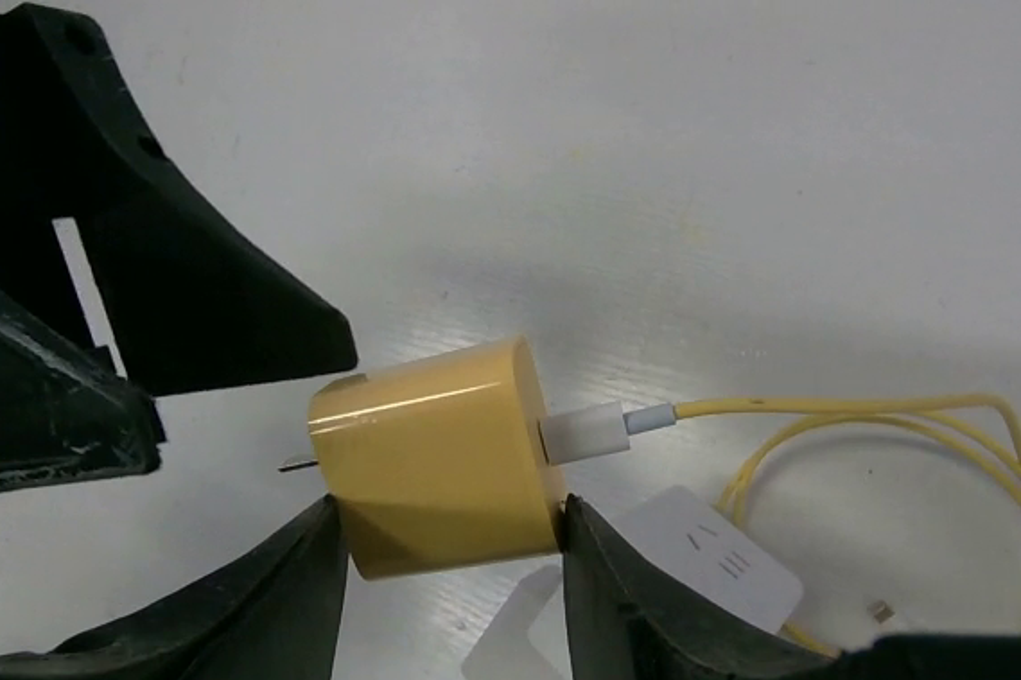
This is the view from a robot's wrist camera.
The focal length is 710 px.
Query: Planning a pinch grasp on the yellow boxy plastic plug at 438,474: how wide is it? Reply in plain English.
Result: The yellow boxy plastic plug at 438,474 is approximately 4.2 cm in width.
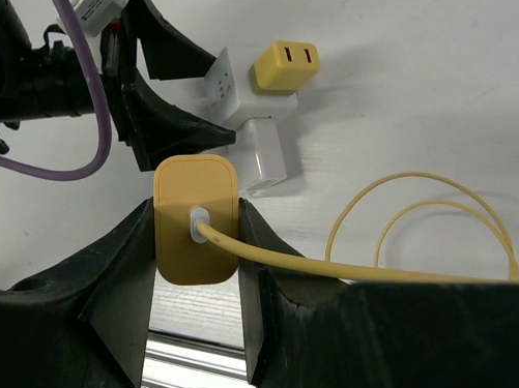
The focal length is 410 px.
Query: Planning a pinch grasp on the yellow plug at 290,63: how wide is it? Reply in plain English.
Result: The yellow plug at 290,63 is approximately 5.3 cm in width.
